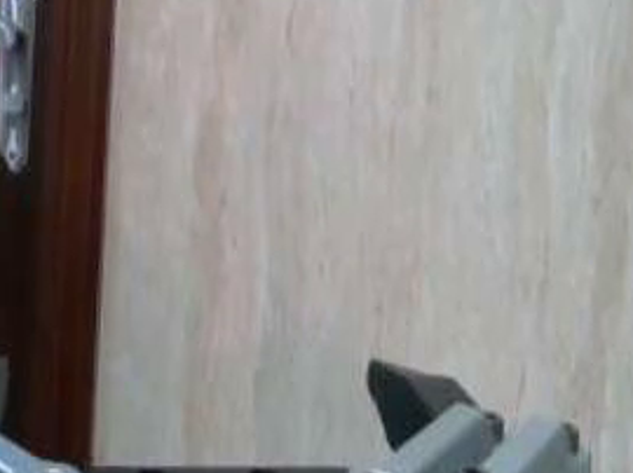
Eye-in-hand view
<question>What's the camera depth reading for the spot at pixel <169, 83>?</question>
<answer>64.2 centimeters</answer>
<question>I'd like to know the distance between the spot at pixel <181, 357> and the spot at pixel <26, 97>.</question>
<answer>25.1 centimeters</answer>
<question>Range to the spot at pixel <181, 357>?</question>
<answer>66.4 centimeters</answer>
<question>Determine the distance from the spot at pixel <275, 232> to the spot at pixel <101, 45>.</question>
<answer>19.2 centimeters</answer>
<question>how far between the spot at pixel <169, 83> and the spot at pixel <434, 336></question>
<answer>27.7 centimeters</answer>
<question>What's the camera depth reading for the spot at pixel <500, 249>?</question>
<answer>68.4 centimeters</answer>
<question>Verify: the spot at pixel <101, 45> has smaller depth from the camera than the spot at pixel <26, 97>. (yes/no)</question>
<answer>yes</answer>
